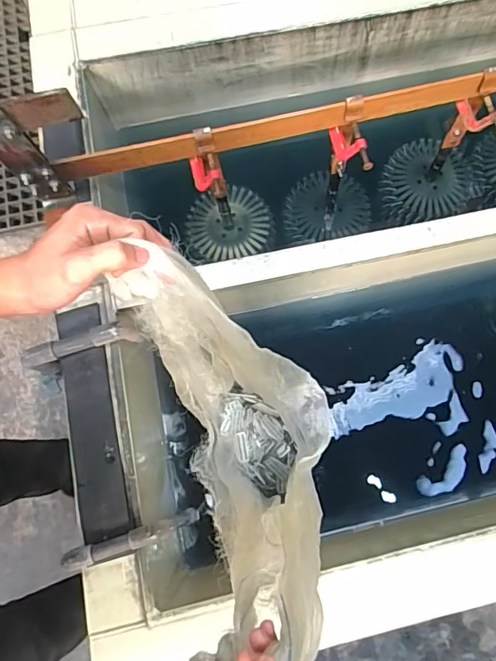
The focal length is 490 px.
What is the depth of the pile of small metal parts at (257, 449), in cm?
100.4
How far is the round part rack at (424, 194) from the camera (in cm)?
123.7
